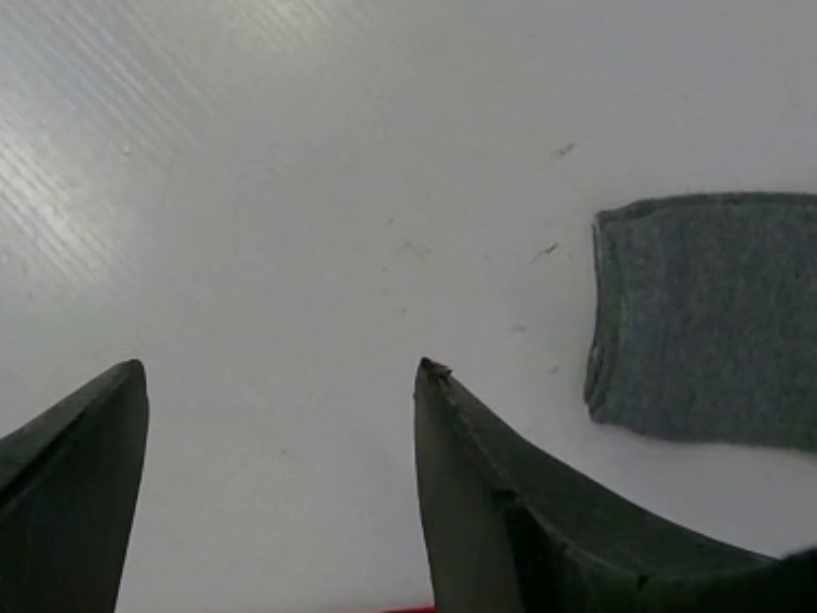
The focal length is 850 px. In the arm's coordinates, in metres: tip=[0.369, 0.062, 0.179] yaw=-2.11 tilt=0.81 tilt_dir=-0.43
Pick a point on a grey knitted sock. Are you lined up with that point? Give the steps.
Grey knitted sock: pixel (785, 321)
Spot straight below the gripper: (354, 294)
Offset right in the picture: about 0.149 m
Offset up in the picture: about -0.008 m
Picture right, in the arm's axes = (cos(yaw), sin(yaw)) = (cos(-2.11), sin(-2.11)) = (-0.513, -0.858)
Picture up, in the arm's axes = (-sin(yaw), cos(yaw)) = (0.858, -0.513)
Move = offset right * picture right + offset up * picture up = 0.149 * (-0.513, -0.858) + (-0.008) * (0.858, -0.513) = (-0.083, -0.124) m
New position = tip + move = (0.369, 0.062) + (-0.083, -0.124) = (0.286, -0.062) m
Length of the move = sqrt((-0.083)^2 + (-0.124)^2) = 0.149 m
Lined up (within 0.02 m)? 0.149 >= 0.02, so no
